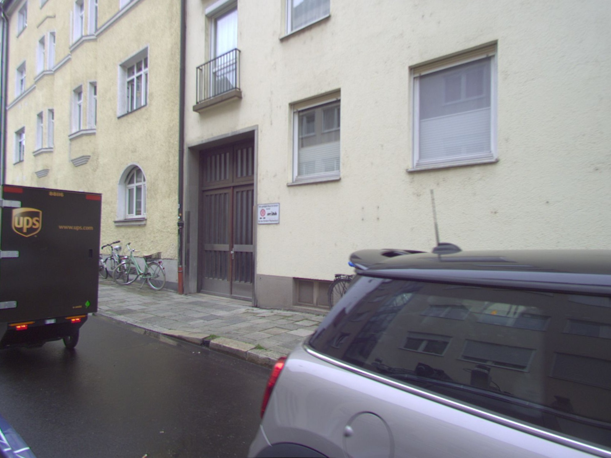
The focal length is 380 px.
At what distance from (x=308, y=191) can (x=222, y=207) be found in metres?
2.88

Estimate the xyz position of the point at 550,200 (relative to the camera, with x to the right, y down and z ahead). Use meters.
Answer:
(2.90, -0.33, 4.60)

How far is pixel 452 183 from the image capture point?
532cm

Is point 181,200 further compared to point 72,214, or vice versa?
point 181,200

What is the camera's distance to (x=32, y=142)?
1745 centimetres

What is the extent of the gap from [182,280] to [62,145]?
383 inches

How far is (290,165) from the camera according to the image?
726cm

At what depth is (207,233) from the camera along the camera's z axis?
375 inches

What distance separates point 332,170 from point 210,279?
14.2 ft

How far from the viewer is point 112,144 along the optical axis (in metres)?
11.9

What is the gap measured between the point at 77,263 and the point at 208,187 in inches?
212

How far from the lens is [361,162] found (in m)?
6.21

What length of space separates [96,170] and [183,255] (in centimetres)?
598

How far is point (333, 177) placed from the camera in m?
6.70

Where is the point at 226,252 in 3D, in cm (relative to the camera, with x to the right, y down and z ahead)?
(-184, 52, 882)

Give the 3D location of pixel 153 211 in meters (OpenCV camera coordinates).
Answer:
(-4.18, -0.46, 10.32)

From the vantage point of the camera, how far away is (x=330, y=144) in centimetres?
685

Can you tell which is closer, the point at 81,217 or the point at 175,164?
the point at 81,217

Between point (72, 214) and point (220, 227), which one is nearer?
point (72, 214)

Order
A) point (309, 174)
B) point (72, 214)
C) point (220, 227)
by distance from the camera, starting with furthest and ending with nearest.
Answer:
point (220, 227)
point (309, 174)
point (72, 214)

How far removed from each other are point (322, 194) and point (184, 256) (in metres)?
4.34

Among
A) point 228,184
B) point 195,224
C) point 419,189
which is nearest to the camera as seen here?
point 419,189

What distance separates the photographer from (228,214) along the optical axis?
29.1 ft
